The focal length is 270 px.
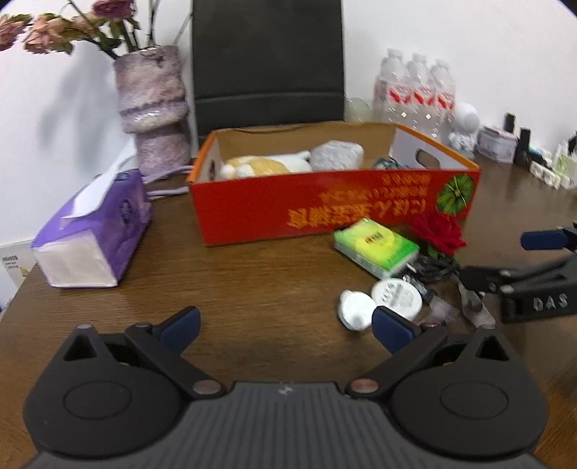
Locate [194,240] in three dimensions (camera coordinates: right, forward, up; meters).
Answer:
(-0.099, 0.279, 0.002)

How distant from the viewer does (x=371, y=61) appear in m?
0.46

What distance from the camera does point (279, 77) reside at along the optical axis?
14.94 inches

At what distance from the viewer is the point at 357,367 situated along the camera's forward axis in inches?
6.13

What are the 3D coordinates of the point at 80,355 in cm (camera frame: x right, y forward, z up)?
(-7.2, 6.7, -4.0)

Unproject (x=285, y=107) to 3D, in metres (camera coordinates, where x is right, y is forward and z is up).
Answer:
(-0.003, 0.407, 0.222)

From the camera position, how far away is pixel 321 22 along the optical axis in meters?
0.32

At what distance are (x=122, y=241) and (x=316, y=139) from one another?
0.34 metres

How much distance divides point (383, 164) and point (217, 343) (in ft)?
1.17

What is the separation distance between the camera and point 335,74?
37.5 centimetres

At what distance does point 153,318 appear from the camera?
19.2cm

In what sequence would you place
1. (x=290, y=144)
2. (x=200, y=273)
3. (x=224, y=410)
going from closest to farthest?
1. (x=224, y=410)
2. (x=200, y=273)
3. (x=290, y=144)

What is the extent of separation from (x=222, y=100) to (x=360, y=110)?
0.959ft

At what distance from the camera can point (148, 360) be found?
0.07 m

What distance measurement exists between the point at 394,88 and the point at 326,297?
464 millimetres

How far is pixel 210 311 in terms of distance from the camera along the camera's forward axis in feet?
0.65

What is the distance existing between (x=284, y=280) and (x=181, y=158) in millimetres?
359

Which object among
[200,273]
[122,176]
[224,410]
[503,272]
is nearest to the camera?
[224,410]

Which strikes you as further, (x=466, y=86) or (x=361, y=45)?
(x=466, y=86)

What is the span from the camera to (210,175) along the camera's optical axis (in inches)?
12.41

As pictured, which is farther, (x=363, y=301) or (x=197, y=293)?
(x=197, y=293)

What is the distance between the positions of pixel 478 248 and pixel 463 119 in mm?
420

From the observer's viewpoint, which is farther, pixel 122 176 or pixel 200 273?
pixel 122 176
